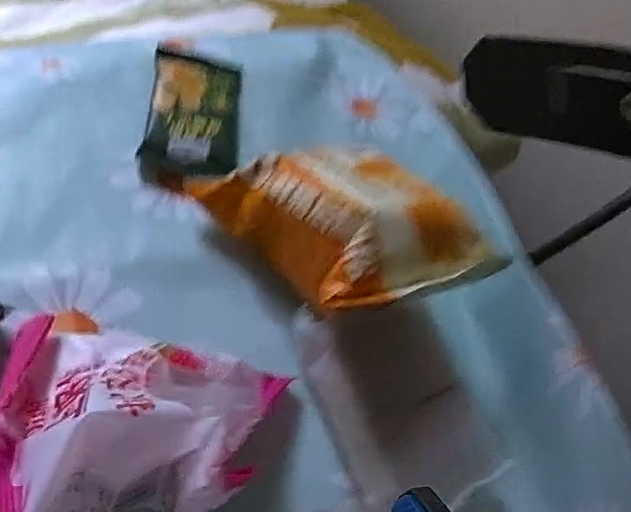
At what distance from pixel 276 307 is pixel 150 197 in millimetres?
85

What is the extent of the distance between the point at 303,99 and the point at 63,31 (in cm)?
40.1

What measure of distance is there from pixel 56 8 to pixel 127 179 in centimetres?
49.9

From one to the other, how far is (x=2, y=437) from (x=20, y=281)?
0.311ft

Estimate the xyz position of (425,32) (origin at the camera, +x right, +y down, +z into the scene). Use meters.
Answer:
(0.204, -0.375, 0.840)

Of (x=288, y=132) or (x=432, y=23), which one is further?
(x=432, y=23)

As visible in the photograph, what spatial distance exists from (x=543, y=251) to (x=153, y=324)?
1.647 ft

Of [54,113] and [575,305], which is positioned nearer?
[54,113]

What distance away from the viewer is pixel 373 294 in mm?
202

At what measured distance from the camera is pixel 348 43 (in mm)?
401

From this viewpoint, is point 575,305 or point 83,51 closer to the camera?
point 83,51

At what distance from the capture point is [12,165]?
24.1 centimetres

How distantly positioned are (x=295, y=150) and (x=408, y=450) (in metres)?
0.187

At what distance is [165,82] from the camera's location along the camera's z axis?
296 mm

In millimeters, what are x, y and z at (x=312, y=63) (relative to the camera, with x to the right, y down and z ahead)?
(4, -142, 380)

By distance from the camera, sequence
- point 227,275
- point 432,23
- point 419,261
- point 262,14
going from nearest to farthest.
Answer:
point 419,261 < point 227,275 < point 262,14 < point 432,23

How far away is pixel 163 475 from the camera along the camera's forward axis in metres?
0.150

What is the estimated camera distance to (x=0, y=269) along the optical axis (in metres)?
0.208

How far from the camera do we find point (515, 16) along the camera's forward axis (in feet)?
2.254

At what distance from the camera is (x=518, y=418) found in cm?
27.1

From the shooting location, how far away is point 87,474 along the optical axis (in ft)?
0.437

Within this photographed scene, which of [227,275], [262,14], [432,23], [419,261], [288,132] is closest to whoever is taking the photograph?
[419,261]

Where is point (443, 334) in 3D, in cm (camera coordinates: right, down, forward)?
(7.0, 4.0, 28.1)
